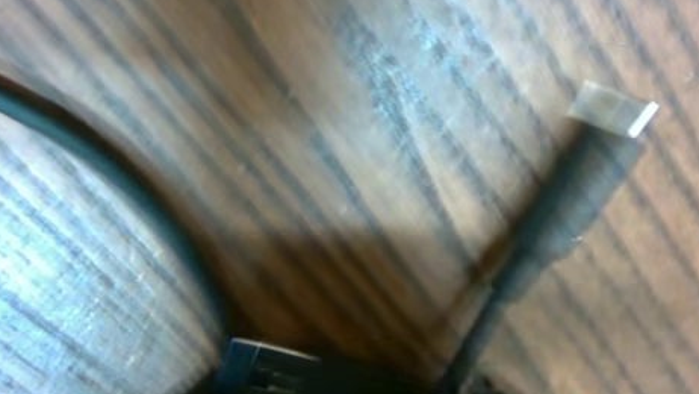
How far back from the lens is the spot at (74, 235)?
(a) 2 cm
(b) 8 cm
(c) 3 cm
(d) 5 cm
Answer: (b)
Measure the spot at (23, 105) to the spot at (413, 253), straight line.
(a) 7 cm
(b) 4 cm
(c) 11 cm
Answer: (a)
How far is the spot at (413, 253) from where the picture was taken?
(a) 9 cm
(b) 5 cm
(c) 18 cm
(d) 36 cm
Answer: (a)
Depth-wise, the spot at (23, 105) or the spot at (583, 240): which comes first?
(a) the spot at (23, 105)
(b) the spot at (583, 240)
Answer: (a)
